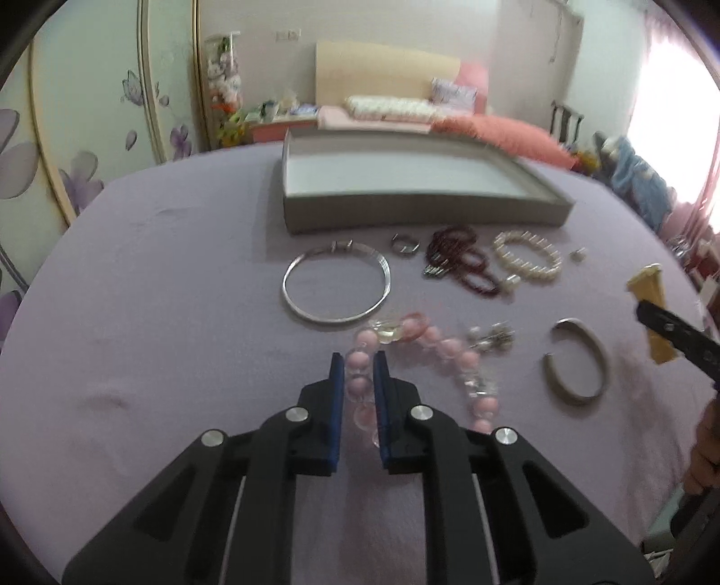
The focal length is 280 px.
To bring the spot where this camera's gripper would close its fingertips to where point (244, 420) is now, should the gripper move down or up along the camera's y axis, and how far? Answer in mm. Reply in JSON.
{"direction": "down", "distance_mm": 26}

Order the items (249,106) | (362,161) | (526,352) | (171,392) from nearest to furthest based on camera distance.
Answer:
(171,392), (526,352), (362,161), (249,106)

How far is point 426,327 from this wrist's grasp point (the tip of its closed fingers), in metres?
0.046

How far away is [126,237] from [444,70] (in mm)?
2469

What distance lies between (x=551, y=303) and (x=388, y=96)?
7.303ft

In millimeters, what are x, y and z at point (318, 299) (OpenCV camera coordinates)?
(-25, 4, 169)

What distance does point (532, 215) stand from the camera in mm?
248

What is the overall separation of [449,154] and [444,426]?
41.7 cm

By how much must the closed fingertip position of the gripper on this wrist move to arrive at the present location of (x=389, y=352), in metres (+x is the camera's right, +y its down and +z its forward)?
(0.017, -0.003, 0.016)

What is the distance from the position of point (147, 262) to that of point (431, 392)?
0.236 m

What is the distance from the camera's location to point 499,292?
7.23 inches

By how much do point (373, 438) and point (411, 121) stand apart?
6.326 feet

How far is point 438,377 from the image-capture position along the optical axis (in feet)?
0.453

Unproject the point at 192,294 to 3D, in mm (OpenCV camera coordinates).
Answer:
(-113, 0, 165)

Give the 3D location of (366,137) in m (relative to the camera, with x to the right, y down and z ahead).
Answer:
(0.011, -0.222, 0.350)

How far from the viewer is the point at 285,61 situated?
1.447m

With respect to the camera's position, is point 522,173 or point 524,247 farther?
point 522,173

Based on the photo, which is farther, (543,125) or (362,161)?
(543,125)

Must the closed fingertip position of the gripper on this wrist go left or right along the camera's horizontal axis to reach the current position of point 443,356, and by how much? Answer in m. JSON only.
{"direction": "right", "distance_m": 0.047}

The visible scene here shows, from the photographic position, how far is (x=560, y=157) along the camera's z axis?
1065mm

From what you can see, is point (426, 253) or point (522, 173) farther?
point (522, 173)

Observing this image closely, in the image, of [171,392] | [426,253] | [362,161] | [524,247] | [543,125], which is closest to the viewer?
[171,392]

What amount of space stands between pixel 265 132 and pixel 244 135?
0.653 feet

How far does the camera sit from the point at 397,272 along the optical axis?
19.0 centimetres

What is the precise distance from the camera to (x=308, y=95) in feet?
5.546

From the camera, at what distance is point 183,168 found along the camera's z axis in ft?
1.038

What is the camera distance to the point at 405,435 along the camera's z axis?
6.9cm
